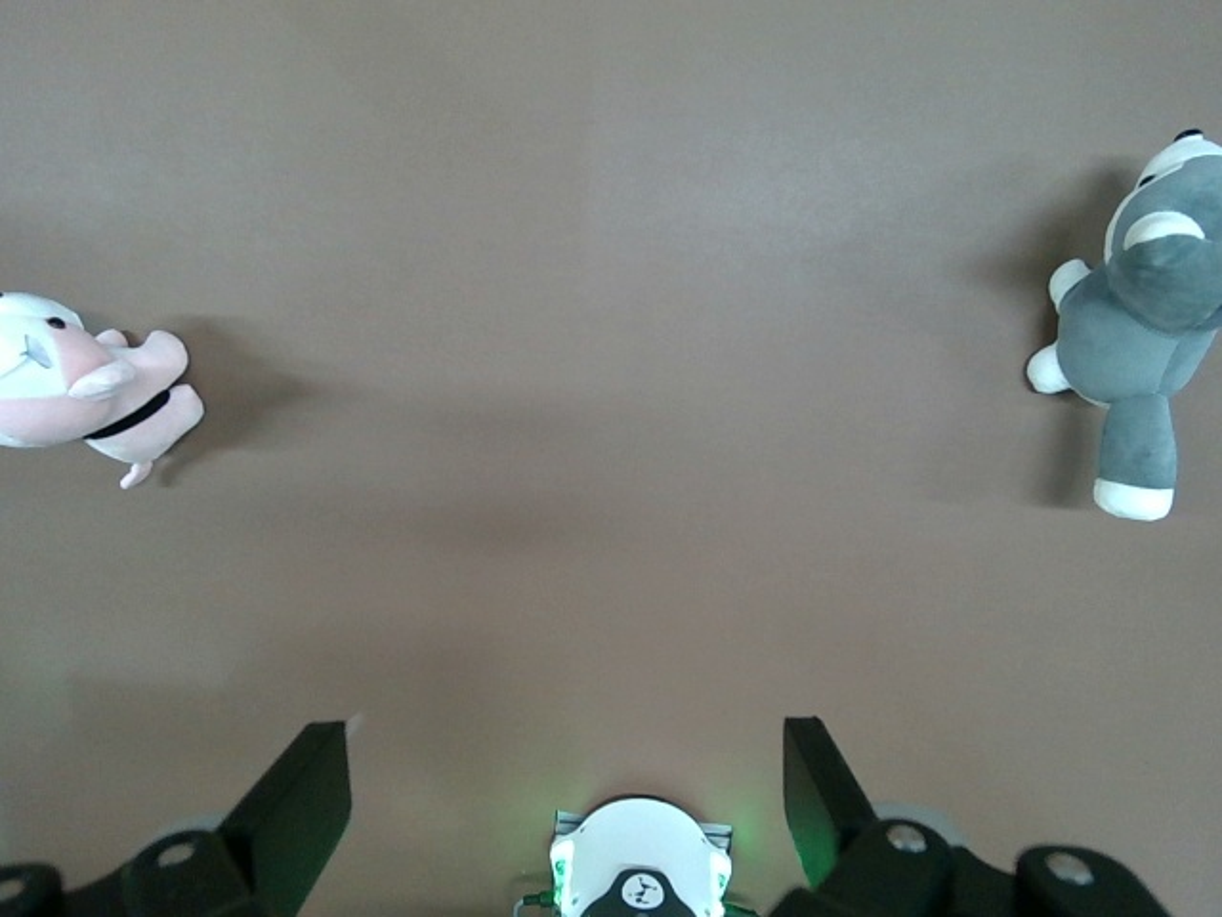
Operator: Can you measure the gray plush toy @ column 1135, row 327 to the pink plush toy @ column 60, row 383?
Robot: Around 0.80 m, point to point.
